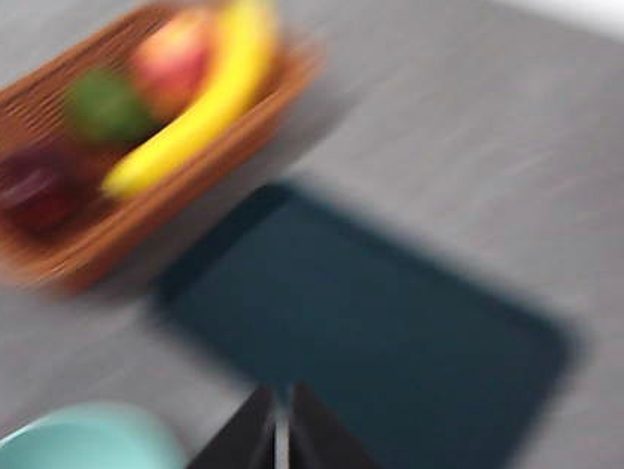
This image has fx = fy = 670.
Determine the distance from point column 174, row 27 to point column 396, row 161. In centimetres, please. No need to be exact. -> 22 cm
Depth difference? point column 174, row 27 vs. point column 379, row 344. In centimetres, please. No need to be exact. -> 11 cm
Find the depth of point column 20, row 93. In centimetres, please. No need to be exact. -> 53 cm
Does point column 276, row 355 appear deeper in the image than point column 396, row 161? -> No
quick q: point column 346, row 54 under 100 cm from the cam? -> Yes
